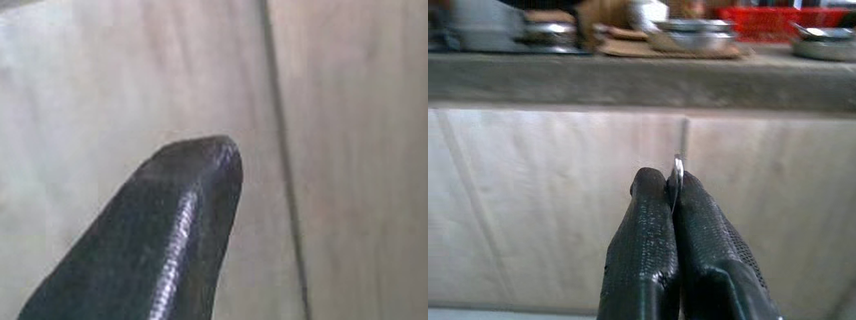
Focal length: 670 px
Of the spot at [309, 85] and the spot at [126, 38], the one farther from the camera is the spot at [309, 85].
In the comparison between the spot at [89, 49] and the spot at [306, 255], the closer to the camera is the spot at [89, 49].
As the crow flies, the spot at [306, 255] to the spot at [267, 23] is 28 centimeters.
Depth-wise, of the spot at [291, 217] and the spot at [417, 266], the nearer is the spot at [291, 217].
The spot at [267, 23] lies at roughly 56 centimeters from the camera.
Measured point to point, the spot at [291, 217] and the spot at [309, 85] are 15 centimeters apart.
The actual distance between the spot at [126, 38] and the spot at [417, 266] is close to 51 centimeters.
